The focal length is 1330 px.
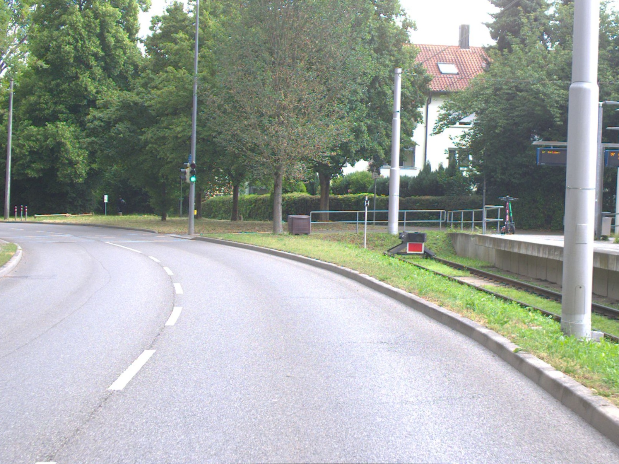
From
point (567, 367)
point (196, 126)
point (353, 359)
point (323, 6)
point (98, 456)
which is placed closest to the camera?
point (98, 456)

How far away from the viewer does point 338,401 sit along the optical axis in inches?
409

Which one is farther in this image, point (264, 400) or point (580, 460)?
point (264, 400)

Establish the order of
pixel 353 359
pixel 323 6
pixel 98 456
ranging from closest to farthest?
pixel 98 456
pixel 353 359
pixel 323 6

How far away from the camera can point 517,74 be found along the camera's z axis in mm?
58748

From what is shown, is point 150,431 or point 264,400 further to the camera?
point 264,400

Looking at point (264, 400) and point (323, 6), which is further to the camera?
point (323, 6)

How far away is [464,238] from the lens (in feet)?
170

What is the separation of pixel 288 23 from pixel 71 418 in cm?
4038

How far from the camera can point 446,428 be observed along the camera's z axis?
9.15m

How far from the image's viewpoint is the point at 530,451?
336 inches

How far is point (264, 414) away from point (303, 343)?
487 centimetres

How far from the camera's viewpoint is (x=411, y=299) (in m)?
20.8

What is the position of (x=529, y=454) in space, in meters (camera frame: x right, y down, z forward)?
(1.38, 1.39, 8.31)

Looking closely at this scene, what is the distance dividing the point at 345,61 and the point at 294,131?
4.61 metres

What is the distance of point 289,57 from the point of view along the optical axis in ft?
162

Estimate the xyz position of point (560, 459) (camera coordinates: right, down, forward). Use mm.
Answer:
(1535, 1385, 8090)

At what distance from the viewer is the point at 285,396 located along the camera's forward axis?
10.7m

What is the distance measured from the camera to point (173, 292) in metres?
22.8

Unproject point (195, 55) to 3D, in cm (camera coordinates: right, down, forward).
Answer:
(-569, -877, 6628)

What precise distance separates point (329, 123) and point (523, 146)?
16040 millimetres

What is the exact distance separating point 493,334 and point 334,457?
6.70m

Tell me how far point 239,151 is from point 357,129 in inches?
423
